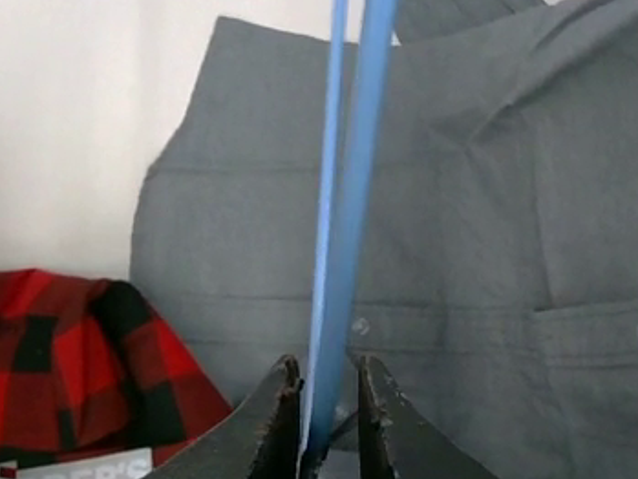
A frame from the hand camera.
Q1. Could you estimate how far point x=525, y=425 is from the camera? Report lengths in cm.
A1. Close to 42.2 cm.

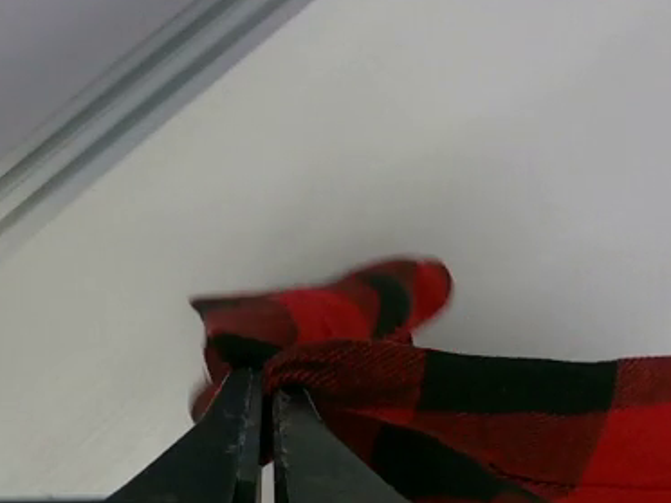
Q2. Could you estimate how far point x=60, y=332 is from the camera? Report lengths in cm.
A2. Close to 35.6 cm.

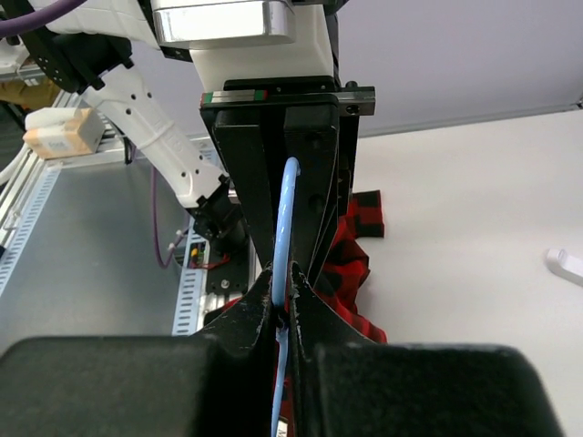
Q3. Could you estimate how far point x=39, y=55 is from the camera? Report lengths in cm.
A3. Close to 38.7 cm.

